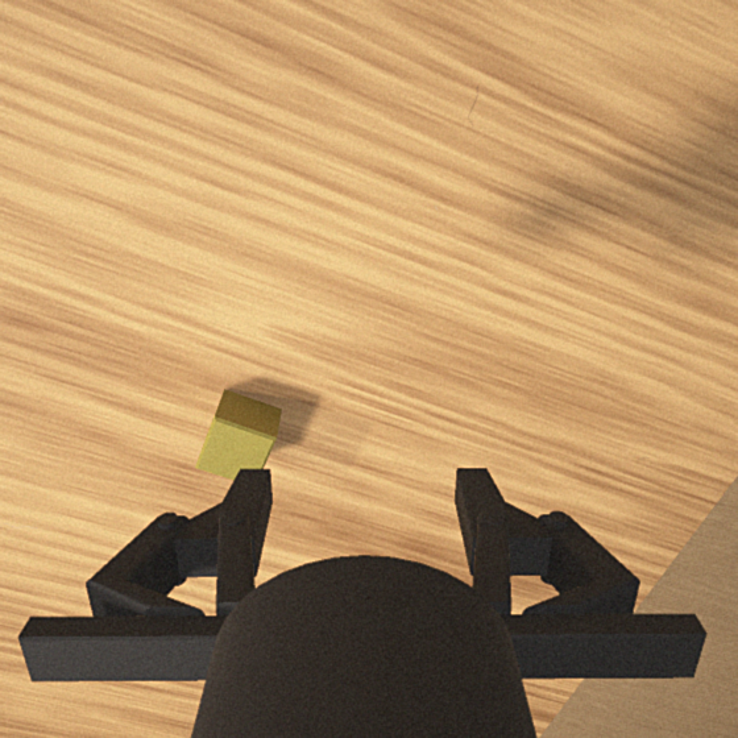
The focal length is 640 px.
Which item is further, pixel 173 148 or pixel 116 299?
pixel 116 299

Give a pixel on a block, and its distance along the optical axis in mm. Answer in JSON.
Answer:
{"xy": [239, 435], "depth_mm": 285}

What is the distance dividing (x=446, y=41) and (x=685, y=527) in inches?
11.08

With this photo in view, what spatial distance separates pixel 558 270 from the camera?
0.947 ft

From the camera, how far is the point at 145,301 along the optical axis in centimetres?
28.7

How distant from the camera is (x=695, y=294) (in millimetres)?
296

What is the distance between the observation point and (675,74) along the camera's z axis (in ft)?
0.838

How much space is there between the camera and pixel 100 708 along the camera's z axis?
0.399 meters

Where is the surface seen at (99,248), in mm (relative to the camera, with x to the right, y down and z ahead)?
(-116, -52, 276)

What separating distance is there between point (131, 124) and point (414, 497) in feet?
0.723

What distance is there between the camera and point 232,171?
26.5 centimetres

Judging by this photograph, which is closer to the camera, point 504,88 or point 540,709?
point 504,88

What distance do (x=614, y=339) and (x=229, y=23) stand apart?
0.215 meters

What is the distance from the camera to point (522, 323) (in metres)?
0.299

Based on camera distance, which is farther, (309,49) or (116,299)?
(116,299)

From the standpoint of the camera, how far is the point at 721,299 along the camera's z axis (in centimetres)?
29.8

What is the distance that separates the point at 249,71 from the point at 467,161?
0.307ft

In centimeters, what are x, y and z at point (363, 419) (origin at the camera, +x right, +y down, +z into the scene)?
(-0.3, 2.5, 31.8)
